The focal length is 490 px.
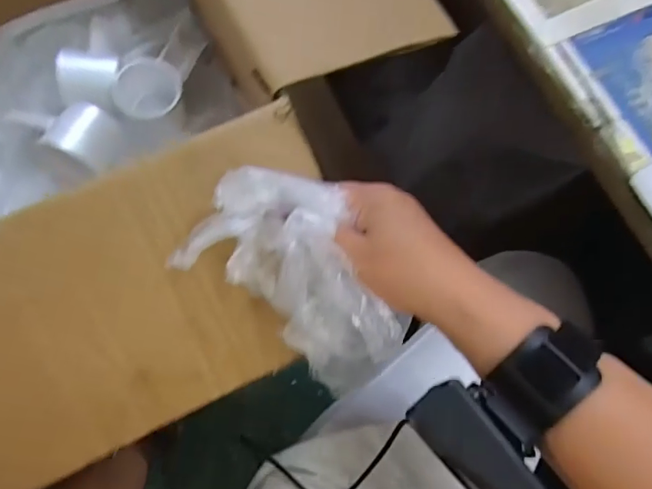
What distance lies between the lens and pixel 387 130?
90.5 cm

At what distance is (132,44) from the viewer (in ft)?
1.71

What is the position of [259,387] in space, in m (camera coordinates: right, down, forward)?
(-0.116, 0.248, 0.854)

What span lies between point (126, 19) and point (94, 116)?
14.5 centimetres

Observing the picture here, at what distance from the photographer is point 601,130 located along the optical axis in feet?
1.08

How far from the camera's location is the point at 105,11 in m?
0.52

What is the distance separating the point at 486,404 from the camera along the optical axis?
0.24 meters

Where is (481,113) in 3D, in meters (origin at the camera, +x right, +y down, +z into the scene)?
(0.248, -0.209, 0.780)

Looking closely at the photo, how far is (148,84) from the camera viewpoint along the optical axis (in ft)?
1.60

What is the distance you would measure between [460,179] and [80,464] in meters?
0.69

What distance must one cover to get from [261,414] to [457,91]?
63.9 cm

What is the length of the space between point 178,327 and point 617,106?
1.076 feet

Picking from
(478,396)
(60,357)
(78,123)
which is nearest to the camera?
(478,396)

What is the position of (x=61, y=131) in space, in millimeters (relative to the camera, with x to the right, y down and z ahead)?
(-241, -103, 446)

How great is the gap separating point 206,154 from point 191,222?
4.4cm

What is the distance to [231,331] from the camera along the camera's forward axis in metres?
0.32

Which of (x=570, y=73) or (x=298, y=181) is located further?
(x=570, y=73)

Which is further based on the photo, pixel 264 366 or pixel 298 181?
pixel 264 366

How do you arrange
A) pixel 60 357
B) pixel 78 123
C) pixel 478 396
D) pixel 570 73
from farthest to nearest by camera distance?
pixel 78 123, pixel 570 73, pixel 60 357, pixel 478 396

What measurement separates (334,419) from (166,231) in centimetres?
24.1

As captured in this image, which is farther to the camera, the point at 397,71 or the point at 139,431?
the point at 397,71

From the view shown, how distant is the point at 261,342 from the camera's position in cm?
32.6

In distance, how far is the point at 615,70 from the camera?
342 mm
